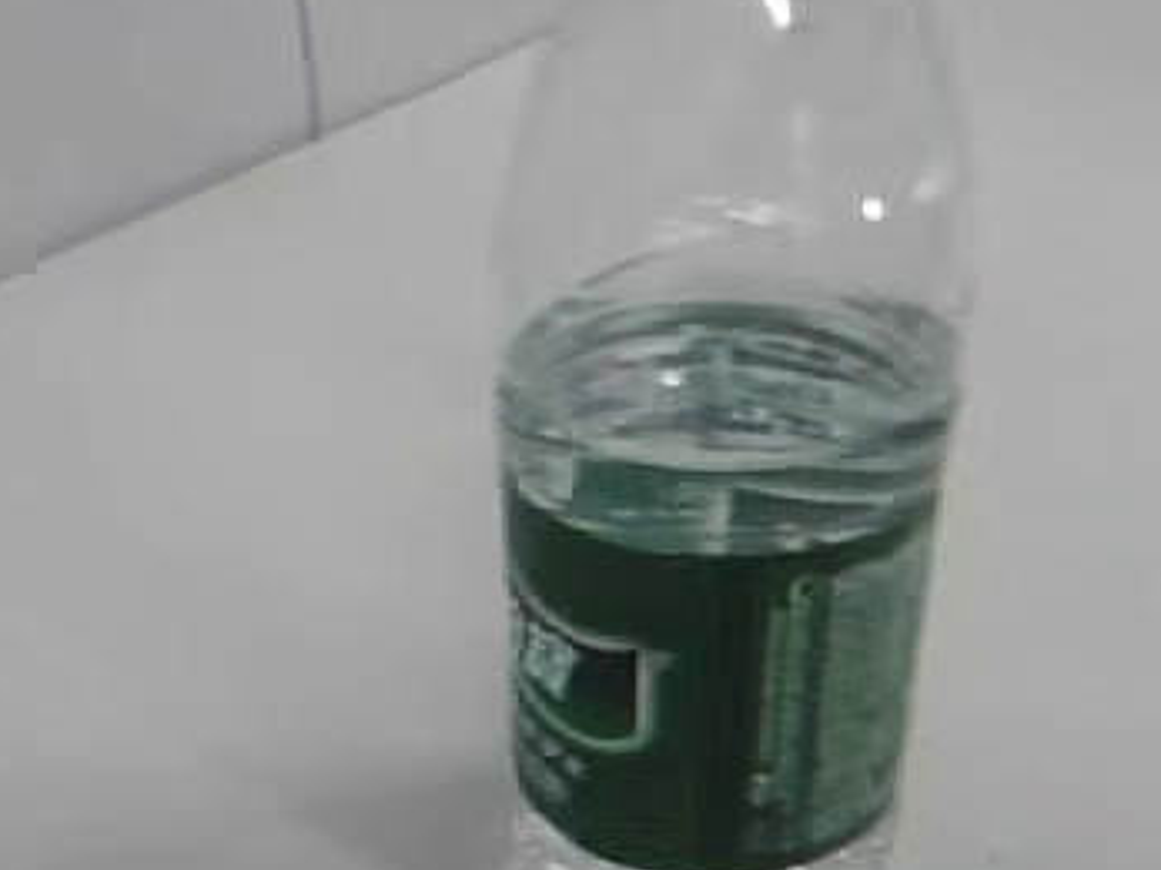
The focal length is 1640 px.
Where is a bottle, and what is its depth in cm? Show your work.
Pixel: (731, 516)
Opposite edges: (496, 418), (955, 418)
Size in the image = 955 − 496 = 459 px
Physical size ≈ 5.7 cm
Distance from the camera = focal length × physical size / size in the image = 1640 × 5.7 / 459 = 20.4 cm
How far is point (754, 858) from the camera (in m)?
0.226
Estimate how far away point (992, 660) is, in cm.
30.0
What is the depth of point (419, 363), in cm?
41.2
